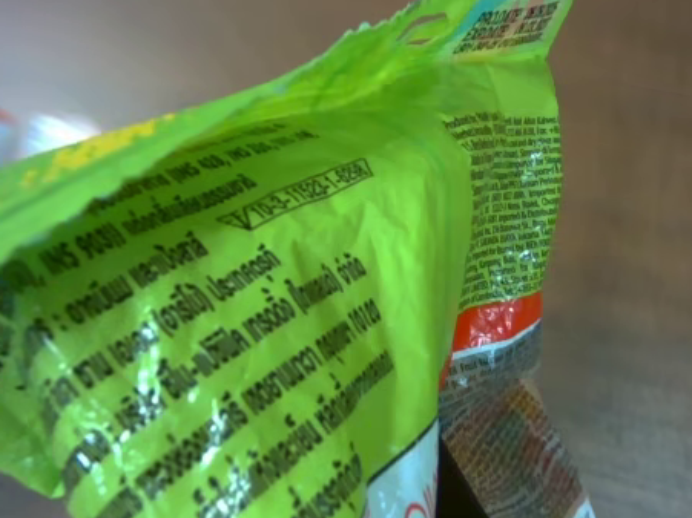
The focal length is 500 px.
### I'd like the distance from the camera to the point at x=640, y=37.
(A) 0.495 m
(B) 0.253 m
B

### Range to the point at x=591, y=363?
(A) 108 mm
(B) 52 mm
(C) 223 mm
C

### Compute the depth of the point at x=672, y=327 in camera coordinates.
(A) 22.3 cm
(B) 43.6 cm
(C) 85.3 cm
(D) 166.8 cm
A

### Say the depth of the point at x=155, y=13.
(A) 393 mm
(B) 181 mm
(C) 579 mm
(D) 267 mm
D

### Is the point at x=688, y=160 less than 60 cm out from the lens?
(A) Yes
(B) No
A

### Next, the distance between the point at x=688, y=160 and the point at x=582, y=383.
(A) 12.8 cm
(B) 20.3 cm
A

